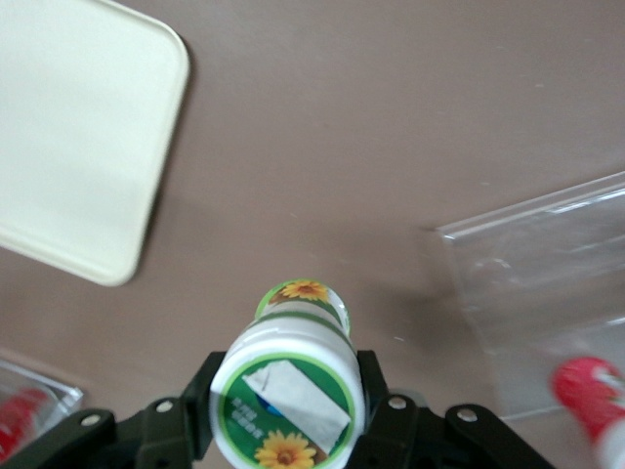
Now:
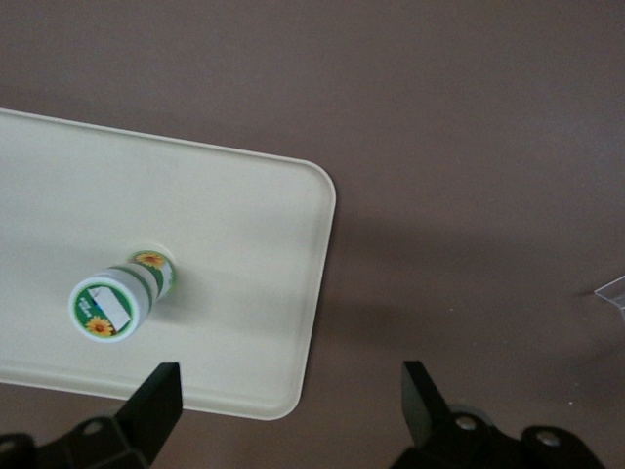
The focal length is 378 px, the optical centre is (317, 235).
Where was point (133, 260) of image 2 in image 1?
out of view
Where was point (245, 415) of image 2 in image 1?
[81, 275]
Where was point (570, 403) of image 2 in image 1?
[397, 338]
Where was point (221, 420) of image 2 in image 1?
[61, 277]
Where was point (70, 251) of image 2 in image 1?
out of view
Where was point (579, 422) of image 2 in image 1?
[403, 360]
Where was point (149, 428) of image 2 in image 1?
on the gripper
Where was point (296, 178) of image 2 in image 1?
[155, 42]
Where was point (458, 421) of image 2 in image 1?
on the gripper
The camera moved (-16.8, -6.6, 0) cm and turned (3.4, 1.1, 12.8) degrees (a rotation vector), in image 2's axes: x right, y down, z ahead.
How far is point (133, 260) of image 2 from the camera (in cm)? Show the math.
Same point in image 1: out of view, so can't triangulate
Depth by eye ≈ 34.1 cm
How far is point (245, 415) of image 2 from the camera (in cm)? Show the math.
Same point in image 1: (81, 275)
Lens distortion: small
Without the rotation = (81, 275) rotated by (-3.4, -1.1, -12.8) degrees = (86, 352)
Disparity in x = 86 − 245 = -159 px
Pixels from centre = 86 − 317 = -231 px
Depth = (focal length × move right − pixels from centre × move ahead) ÷ disparity = (378 × (-16.8) − (-231) × 0) ÷ (-159) = (-6350.4 − 0) ÷ (-159) = -6350.4 ÷ (-159) = 39.9 cm
